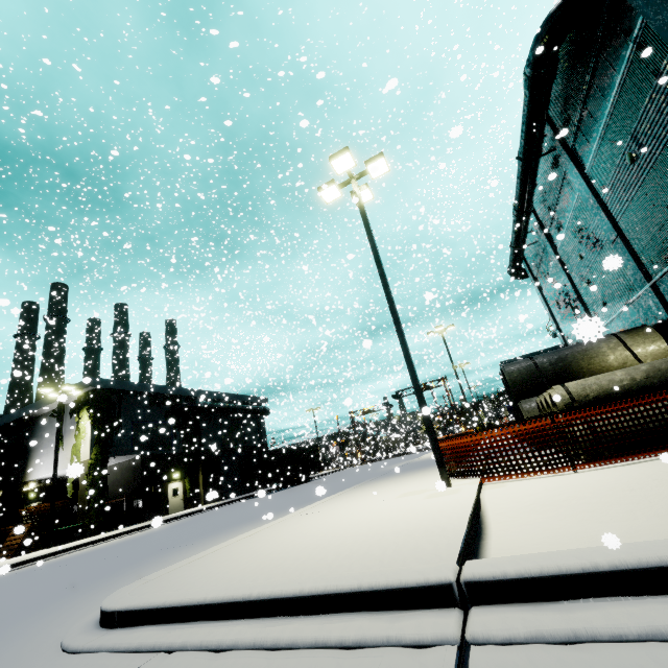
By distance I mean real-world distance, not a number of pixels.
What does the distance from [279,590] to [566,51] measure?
20.0m

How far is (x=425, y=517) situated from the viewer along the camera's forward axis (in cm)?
535

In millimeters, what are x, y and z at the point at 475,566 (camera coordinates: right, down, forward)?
(1224, 2010, 2891)

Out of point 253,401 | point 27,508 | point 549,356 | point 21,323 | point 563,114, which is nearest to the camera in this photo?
point 21,323

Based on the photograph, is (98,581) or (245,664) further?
(98,581)

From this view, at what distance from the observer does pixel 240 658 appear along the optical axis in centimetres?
289

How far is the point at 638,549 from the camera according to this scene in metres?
2.50

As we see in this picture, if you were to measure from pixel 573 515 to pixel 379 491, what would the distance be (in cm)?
613

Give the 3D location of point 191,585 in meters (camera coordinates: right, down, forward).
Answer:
(-1.94, 3.43, 4.56)

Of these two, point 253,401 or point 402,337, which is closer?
point 402,337

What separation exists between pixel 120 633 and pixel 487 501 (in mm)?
6114

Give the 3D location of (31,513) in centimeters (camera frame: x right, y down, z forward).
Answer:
(-2017, 1195, 2230)

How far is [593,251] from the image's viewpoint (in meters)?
17.5

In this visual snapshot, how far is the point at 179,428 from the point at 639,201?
114ft

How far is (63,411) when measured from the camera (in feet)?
87.1

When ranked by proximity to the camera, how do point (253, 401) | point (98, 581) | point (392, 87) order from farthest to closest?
point (253, 401)
point (98, 581)
point (392, 87)

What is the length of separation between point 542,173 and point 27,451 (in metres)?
43.2

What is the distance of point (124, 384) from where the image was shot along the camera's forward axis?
26797 millimetres

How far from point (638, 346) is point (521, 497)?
10.9 meters

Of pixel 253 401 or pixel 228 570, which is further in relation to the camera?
pixel 253 401

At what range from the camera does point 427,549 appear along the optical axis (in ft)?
12.4

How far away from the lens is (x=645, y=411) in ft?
21.9

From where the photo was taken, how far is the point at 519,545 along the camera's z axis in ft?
15.1
